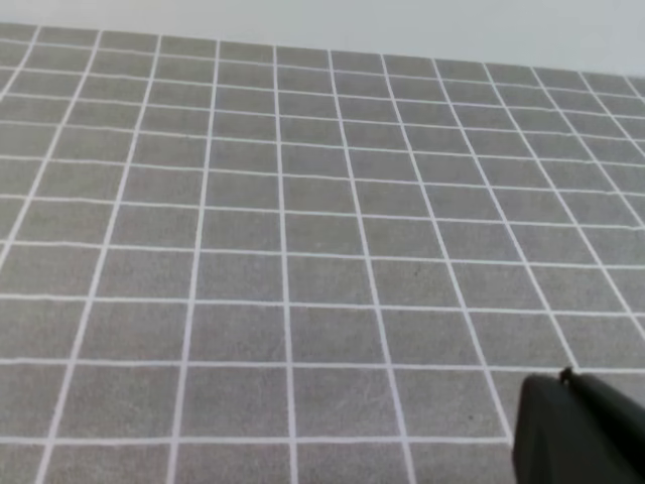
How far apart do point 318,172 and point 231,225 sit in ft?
0.234

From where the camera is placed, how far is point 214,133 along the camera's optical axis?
355 mm

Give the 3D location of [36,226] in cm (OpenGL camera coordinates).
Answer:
(-12.3, 1.5, -27.7)

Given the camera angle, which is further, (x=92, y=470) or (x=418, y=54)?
(x=418, y=54)

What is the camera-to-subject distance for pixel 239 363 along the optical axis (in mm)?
244

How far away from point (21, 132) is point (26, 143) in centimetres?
1.0

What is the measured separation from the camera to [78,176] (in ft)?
1.001

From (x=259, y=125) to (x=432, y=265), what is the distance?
13.9 cm

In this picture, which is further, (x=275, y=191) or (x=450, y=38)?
(x=450, y=38)

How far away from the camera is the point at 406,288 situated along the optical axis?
0.964 ft

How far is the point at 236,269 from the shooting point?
280mm

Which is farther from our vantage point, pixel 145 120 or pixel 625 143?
pixel 625 143

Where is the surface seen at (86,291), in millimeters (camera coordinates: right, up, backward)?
(-93, -13, -255)

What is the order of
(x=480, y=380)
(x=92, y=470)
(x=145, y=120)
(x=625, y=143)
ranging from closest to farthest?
(x=92, y=470) → (x=480, y=380) → (x=145, y=120) → (x=625, y=143)

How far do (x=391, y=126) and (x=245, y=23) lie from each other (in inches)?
5.47

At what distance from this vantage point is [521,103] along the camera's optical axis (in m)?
0.465

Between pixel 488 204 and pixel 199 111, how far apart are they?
0.180 metres

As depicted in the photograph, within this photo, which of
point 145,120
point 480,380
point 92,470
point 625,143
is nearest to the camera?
point 92,470

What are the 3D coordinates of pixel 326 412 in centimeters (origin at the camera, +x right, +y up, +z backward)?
(0.5, -5.9, -23.5)

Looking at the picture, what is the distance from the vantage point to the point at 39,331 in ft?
0.776

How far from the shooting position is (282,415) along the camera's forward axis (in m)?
0.230

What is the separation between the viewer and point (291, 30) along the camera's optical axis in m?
0.457

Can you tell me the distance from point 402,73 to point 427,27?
4.5 centimetres
